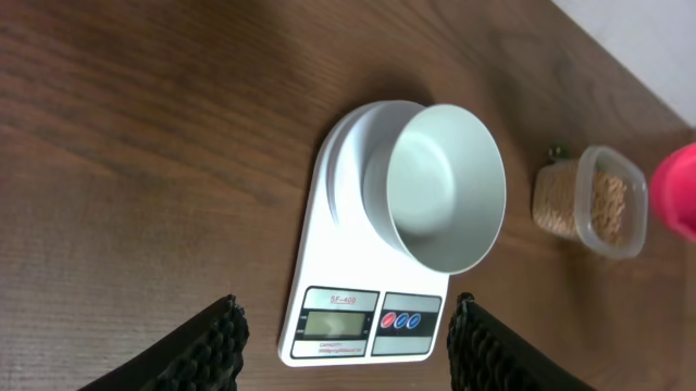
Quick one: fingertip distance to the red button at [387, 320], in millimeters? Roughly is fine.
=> roughly 217 millimetres
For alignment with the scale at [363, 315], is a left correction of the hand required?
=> no
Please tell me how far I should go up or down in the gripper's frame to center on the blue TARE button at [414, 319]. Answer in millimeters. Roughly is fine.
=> down by 164 millimetres
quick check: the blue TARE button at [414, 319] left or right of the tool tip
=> right
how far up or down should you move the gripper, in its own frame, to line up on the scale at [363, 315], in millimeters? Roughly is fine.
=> down by 139 millimetres
